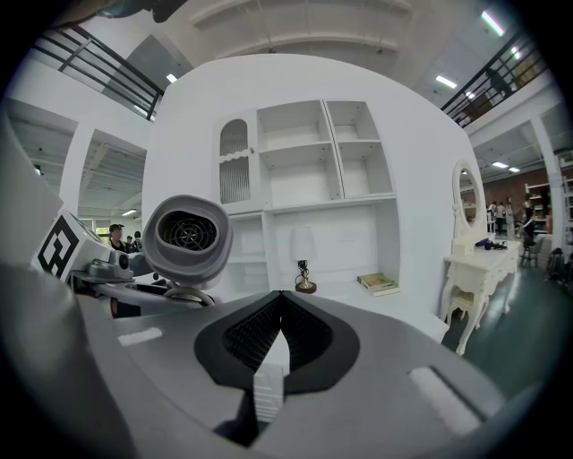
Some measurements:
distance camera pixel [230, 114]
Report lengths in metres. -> About 0.676m
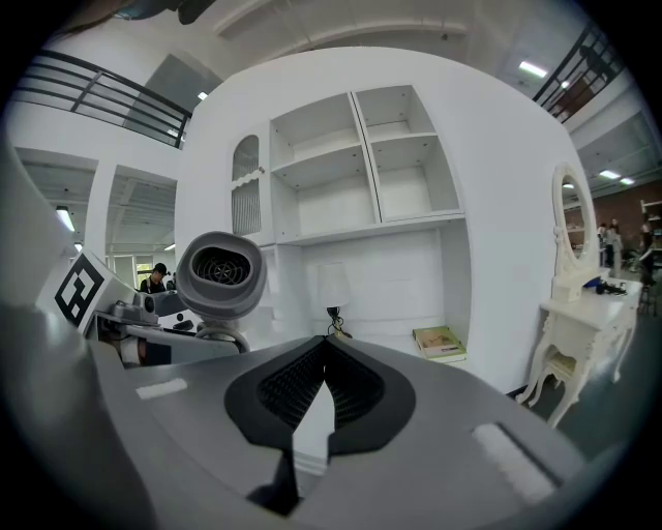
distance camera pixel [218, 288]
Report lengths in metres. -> About 0.096m
